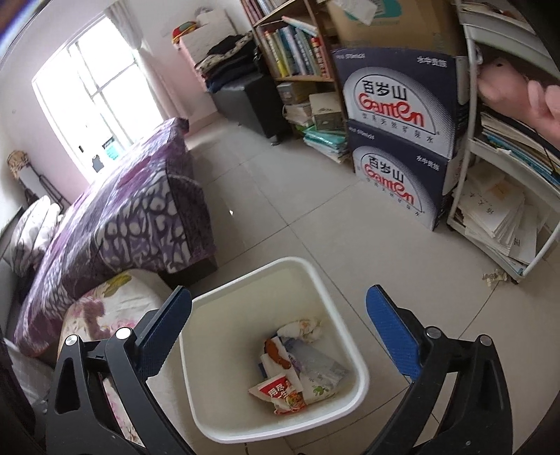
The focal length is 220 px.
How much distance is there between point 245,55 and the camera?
1.24m

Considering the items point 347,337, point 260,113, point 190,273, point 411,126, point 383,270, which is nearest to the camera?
point 347,337

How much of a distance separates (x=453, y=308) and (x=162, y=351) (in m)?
0.57

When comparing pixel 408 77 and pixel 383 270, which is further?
pixel 383 270

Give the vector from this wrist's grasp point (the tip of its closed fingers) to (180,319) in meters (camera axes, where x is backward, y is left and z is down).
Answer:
(0.040, 0.049, 0.007)

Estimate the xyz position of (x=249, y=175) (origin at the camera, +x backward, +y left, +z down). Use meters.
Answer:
(-1.031, 0.151, -0.260)

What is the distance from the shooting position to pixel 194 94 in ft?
6.15

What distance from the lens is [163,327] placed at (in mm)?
75

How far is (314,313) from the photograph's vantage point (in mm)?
413

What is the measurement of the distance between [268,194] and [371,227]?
0.44 meters

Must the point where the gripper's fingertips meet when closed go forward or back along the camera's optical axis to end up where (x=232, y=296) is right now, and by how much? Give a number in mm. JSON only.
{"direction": "forward", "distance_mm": 188}

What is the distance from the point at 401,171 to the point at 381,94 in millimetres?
216

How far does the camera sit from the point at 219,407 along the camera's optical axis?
0.740 ft

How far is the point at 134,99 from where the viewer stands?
1.66 m

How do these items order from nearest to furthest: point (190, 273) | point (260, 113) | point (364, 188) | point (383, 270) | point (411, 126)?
point (411, 126) < point (383, 270) < point (190, 273) < point (364, 188) < point (260, 113)

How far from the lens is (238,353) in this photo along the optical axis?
0.39 metres

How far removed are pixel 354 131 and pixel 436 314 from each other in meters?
0.57

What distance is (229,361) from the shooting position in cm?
34.5

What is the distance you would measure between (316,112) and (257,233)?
485 millimetres

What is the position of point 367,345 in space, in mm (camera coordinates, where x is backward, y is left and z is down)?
(-406, -195, 263)

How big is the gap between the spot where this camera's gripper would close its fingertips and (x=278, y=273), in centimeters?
18.6

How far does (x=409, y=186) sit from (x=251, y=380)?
619mm

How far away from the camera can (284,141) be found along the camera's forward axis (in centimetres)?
115.3

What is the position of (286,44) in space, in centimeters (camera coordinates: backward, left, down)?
(-65.7, -2.4, -77.0)

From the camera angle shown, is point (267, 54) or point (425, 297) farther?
point (267, 54)

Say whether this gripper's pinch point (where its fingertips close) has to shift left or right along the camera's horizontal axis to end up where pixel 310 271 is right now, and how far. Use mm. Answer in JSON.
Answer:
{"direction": "right", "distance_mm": 39}

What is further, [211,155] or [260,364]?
[211,155]
